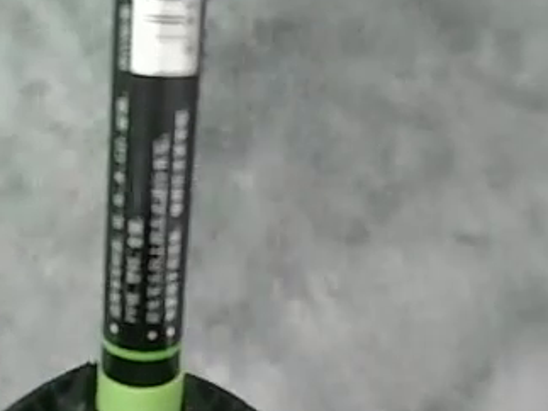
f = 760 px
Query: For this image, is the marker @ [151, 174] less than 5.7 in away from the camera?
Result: Yep
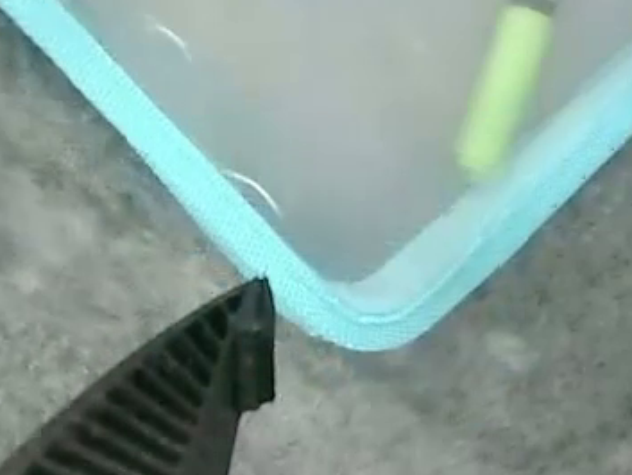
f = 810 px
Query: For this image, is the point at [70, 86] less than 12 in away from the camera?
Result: Yep
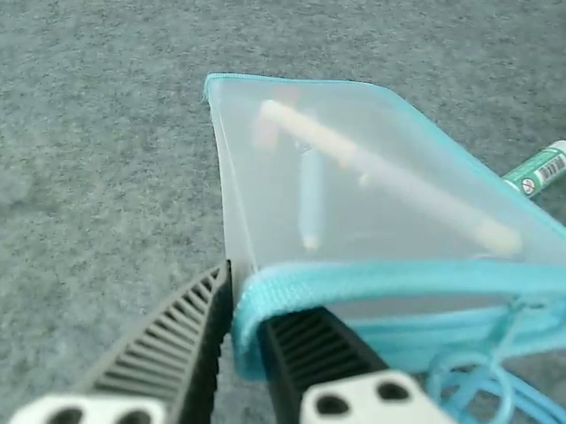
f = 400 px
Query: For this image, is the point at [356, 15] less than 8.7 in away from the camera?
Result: Nope
